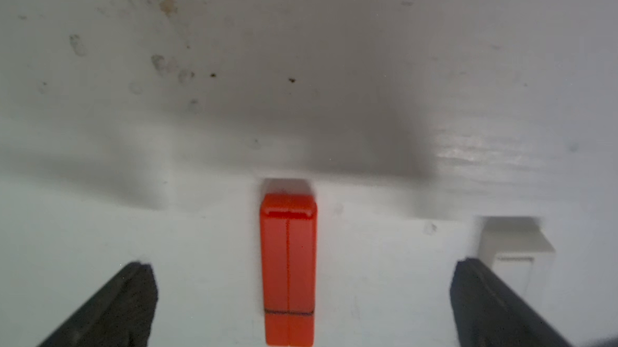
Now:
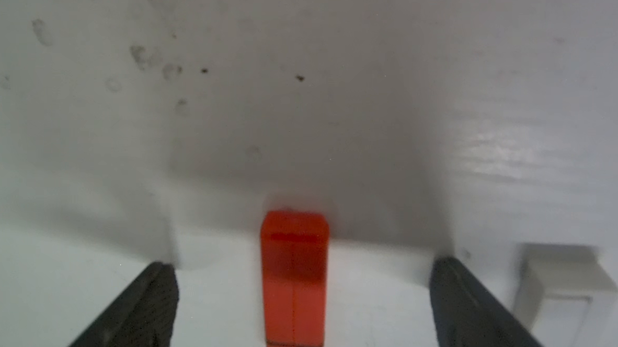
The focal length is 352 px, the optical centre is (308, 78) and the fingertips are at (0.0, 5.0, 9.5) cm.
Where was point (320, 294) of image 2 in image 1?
[311, 264]
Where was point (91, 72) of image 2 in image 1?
[117, 77]
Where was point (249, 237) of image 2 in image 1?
[248, 216]
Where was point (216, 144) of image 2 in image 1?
[221, 136]
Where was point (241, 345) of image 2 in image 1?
[241, 319]
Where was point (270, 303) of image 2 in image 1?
[267, 274]
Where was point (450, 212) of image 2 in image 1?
[419, 191]
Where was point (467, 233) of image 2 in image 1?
[433, 209]
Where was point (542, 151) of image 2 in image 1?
[490, 137]
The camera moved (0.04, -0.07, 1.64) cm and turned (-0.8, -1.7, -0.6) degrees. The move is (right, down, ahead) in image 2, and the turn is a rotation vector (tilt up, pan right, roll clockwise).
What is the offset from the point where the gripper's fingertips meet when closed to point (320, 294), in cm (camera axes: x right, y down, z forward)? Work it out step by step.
Same point in image 1: (311, 264)
Lens distortion: small
Without the rotation = (311, 264) rotated by (0.8, 1.7, 0.6) degrees = (319, 258)
Parallax in y = 258 − 294 = -36 px
Pixels from centre = 258 − 78 = 180 px
Depth = (focal length × move down − pixels from centre × move ahead) ÷ parallax = (352 × (-0.07) − 180 × 1.64) ÷ (-36) = (-24.64 − 295.2) ÷ (-36) = -319.84 ÷ (-36) = 8.9 cm
Right of the camera ≈ 0.3 cm
Down from the camera ≈ 5.1 cm
From the fingertips = (right, down, depth) − fingertips = (0.3, 5.1, 8.9) − (0.0, 5.0, 9.5) = (0.3, 0.1, -0.6) cm
If I closed now, would that point be between the fingertips? yes
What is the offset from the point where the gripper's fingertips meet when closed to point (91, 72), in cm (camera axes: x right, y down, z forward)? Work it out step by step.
Same point in image 1: (117, 77)
Lens distortion: small
Without the rotation = (117, 77) rotated by (0.8, 1.7, 0.6) degrees = (130, 70)
Parallax in x = 130 − 91 = 39 px
Pixels from centre = 130 − 308 = -178 px
Depth = (focal length × move right − pixels from centre × move ahead) ÷ parallax = (352 × 0.04 − (-178) × 1.64) ÷ 39 = (14.08 − (-291.92)) ÷ 39 = 306 ÷ 39 = 7.8 cm
Right of the camera = (x − centre x) × depth ÷ focal length = (91 − 308) × 7.8 ÷ 352 = -4.8 cm
Down from the camera = (y − centre y) × depth ÷ focal length = (72 − 78) × 7.8 ÷ 352 = -0.1 cm
From the fingertips = (right, down, depth) − fingertips = (-4.8, -0.1, 7.8) − (0.0, 5.0, 9.5) = (-4.8, -5.1, -1.7) cm
If I closed now, would that point be between the fingertips? no
